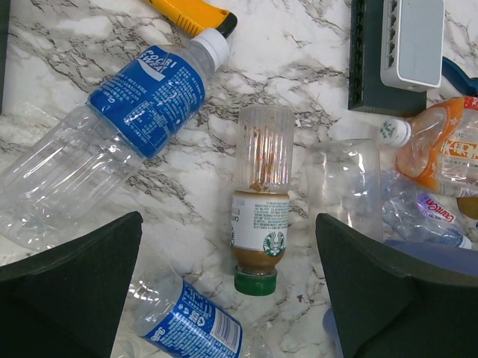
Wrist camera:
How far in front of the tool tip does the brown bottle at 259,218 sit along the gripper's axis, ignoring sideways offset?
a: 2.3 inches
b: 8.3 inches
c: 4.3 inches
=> a
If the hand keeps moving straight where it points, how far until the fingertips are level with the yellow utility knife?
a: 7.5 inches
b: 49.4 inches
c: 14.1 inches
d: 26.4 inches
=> a
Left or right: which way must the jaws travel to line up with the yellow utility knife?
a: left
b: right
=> a
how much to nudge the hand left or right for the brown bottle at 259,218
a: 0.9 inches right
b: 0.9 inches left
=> a
